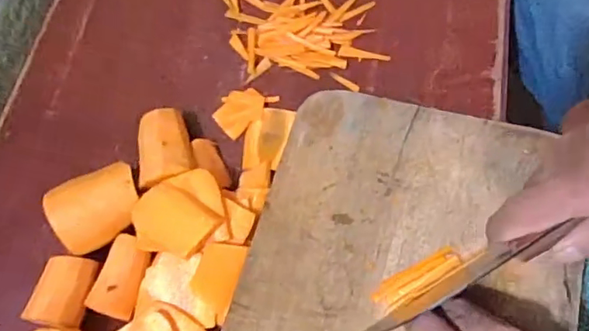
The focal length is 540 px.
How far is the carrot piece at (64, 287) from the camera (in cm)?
40.4
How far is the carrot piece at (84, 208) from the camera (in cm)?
42.0
